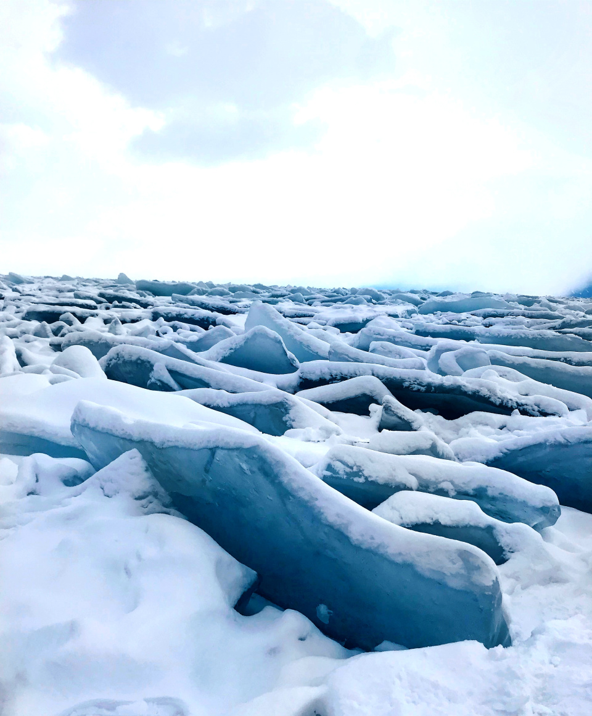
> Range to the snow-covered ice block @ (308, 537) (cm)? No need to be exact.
Approximately 168 cm.
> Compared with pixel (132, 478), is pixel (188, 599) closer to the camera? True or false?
True.
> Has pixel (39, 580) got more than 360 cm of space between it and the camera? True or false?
False.
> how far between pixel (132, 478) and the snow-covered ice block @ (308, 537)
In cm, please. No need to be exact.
Approximately 69 cm.
